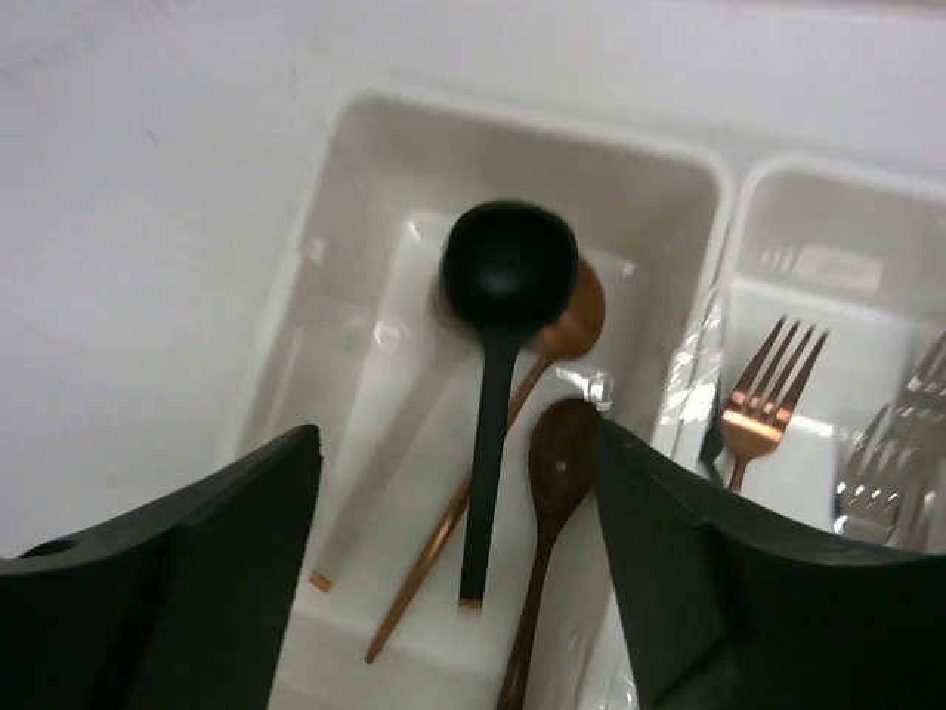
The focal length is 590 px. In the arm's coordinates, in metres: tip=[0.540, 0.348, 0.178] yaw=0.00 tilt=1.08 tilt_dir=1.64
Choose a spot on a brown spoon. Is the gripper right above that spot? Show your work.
Brown spoon: at (563, 459)
Spot straight below the gripper: (494, 451)
Error right in the picture ≈ 0.028 m
Error up in the picture ≈ -0.002 m
Picture right, in the arm's axes = (cos(yaw), sin(yaw)) = (cos(0.00), sin(0.00)) = (1.000, 0.000)
Picture up, in the arm's axes = (-sin(yaw), cos(yaw)) = (0.000, 1.000)
Move = error right × picture right + error up × picture up = 0.028 × (1.000, 0.000) + (-0.002) × (0.000, 1.000) = (0.028, -0.002) m
Goal = tip + move = (0.540, 0.348) + (0.028, -0.002) = (0.568, 0.346) m
Length of the move = √(0.028² + (-0.002)²) = 0.028 m
Lined up (within 0.02 m)? 0.028 ≥ 0.02, so no
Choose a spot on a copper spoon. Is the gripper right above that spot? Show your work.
Copper spoon: at (581, 320)
Spot straight below the gripper: (494, 451)
Error right in the picture ≈ 0.038 m
Error up in the picture ≈ 0.059 m
Picture right, in the arm's axes = (cos(yaw), sin(yaw)) = (cos(0.00), sin(0.00)) = (1.000, 0.000)
Picture up, in the arm's axes = (-sin(yaw), cos(yaw)) = (0.000, 1.000)
Move = error right × picture right + error up × picture up = 0.038 × (1.000, 0.000) + 0.059 × (0.000, 1.000) = (0.038, 0.059) m
Goal = tip + move = (0.540, 0.348) + (0.038, 0.059) = (0.578, 0.407) m
Length of the move = √(0.038² + 0.059²) = 0.070 m
Lined up (within 0.02 m)? 0.070 ≥ 0.02, so no
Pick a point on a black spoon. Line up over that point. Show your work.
Black spoon: at (510, 266)
Spot straight below the gripper: (494, 451)
Error right in the picture ≈ 0.008 m
Error up in the picture ≈ 0.076 m
Picture right, in the arm's axes = (cos(yaw), sin(yaw)) = (cos(0.00), sin(0.00)) = (1.000, 0.000)
Picture up, in the arm's axes = (-sin(yaw), cos(yaw)) = (0.000, 1.000)
Move = error right × picture right + error up × picture up = 0.008 × (1.000, 0.000) + 0.076 × (0.000, 1.000) = (0.008, 0.076) m
Goal = tip + move = (0.540, 0.348) + (0.008, 0.076) = (0.548, 0.424) m
Length of the move = √(0.008² + 0.076²) = 0.076 m
Already lined up (within 0.02 m)? 0.076 ≥ 0.02, so no
